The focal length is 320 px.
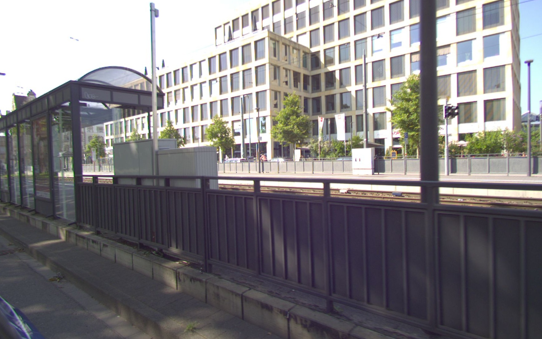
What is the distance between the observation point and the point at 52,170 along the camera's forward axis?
6602mm

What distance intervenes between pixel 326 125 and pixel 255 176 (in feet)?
167

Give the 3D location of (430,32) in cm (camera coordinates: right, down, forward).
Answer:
(97, -81, 191)

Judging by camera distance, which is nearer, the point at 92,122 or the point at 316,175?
the point at 316,175

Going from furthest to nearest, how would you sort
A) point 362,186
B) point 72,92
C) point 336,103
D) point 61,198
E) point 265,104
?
point 336,103 → point 265,104 → point 362,186 → point 61,198 → point 72,92

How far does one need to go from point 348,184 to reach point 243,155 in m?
37.0

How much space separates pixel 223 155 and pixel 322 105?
61.2ft

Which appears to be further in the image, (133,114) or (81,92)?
(133,114)

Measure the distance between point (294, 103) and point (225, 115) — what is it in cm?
2005

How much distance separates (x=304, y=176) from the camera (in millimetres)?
2363

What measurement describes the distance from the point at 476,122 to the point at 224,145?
31600 millimetres

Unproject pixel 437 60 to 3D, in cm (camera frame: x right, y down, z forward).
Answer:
(97, -62, 184)

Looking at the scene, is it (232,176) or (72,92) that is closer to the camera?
(232,176)

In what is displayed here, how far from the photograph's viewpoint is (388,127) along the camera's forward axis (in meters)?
45.4

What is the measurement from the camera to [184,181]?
11.6 ft

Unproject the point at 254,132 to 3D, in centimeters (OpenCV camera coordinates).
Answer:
(-251, -545, 4786)

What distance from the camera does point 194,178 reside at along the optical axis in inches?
134

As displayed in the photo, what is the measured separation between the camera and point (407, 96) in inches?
1049

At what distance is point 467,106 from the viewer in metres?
39.1

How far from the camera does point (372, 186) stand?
13139 mm

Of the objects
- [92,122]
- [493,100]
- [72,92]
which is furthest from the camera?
[493,100]

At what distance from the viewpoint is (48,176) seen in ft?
22.1

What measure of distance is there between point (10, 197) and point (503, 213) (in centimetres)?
1291
